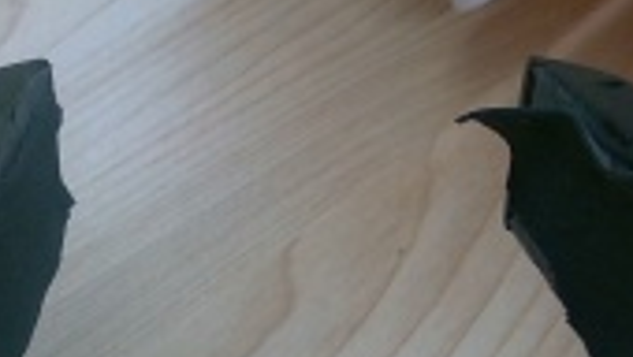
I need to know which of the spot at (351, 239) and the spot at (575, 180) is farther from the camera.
the spot at (351, 239)
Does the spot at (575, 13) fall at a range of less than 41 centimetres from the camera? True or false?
true
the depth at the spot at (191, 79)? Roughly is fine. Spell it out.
twenty-one centimetres
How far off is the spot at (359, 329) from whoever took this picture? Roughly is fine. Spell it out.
twenty centimetres
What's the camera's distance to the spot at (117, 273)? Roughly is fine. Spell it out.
nineteen centimetres
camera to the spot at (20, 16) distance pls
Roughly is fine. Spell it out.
twenty centimetres
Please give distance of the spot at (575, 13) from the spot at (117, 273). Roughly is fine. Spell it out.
seventeen centimetres
